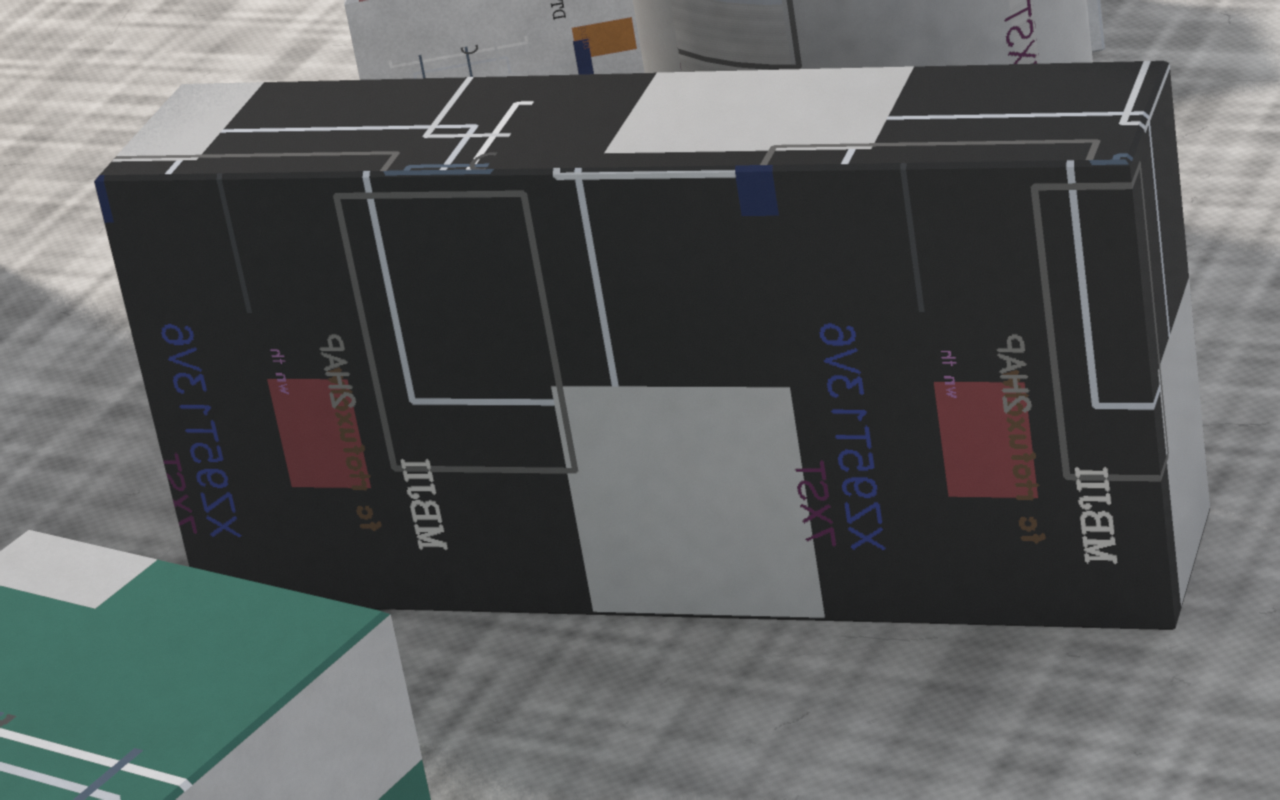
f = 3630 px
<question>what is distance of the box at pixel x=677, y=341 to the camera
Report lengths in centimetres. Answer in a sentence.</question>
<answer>In this image, the depth of the box at pixel x=677, y=341 is roughly 61.3 cm.</answer>
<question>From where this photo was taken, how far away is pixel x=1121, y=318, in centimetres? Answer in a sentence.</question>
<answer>From where the picture was taken, pixel x=1121, y=318 is about 58.6 cm away.</answer>
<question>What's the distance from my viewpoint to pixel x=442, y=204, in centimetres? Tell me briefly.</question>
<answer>In camera coordinates, pixel x=442, y=204 has a depth of 61.2 cm.</answer>
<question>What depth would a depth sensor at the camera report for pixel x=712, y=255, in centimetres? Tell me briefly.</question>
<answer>Pixel x=712, y=255 sits 60.2 cm from the camera.</answer>
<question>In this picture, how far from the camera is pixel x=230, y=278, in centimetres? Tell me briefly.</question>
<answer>The distance from the camera to pixel x=230, y=278 is 63.2 cm.</answer>
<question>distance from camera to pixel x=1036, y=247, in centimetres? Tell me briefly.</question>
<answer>The image puts pixel x=1036, y=247 at a depth of 58.4 cm.</answer>
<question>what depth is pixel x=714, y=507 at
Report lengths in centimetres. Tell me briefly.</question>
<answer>The depth at pixel x=714, y=507 is 62.7 cm.</answer>
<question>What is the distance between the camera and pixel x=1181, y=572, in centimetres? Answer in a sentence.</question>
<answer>Seen from the camera, pixel x=1181, y=572 lies at a depth of 61.8 cm.</answer>
